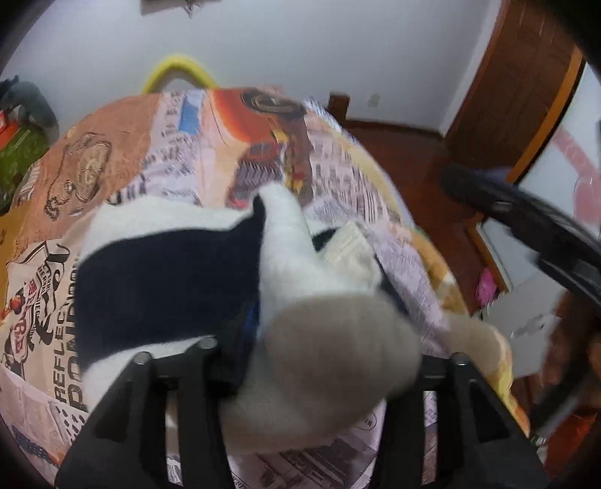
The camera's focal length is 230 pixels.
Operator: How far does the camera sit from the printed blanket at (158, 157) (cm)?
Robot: 28.9 cm.
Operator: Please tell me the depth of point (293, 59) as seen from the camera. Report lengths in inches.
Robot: 38.8 in.
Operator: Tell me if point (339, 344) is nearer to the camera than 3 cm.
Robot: No.
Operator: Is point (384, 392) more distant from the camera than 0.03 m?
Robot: Yes.
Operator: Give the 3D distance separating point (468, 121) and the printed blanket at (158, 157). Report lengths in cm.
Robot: 213.2 cm.
